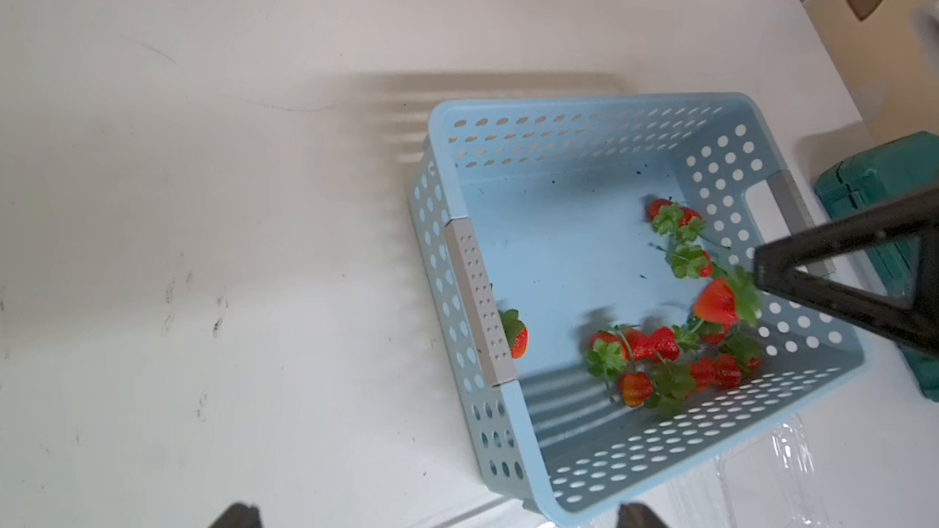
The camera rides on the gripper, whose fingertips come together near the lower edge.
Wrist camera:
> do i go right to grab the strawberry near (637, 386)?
yes
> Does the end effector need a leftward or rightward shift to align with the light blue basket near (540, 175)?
It's right for the light blue basket near (540, 175).
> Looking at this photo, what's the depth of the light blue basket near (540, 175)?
I'd say 38.6 cm.
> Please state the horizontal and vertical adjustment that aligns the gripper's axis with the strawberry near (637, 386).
To center the strawberry near (637, 386) on the tool axis, the gripper moves 13.9 cm to the right and 14.5 cm down.
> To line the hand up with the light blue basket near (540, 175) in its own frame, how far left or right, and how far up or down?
Move the gripper 8.0 cm to the right and 3.6 cm down.
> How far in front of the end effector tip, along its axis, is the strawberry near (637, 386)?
Approx. 20.1 cm.
